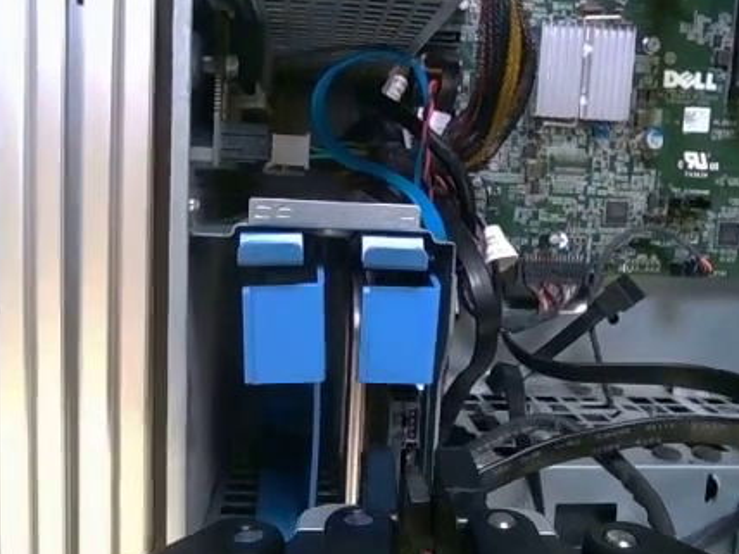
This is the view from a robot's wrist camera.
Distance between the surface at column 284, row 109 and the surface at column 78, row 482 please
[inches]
8.6in
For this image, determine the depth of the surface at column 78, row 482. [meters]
0.331m
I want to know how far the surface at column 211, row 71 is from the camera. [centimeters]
18.3cm
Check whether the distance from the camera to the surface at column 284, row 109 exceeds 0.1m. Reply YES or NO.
YES
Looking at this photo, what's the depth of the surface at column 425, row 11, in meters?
0.174m
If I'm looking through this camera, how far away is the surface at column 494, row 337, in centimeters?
21.7cm
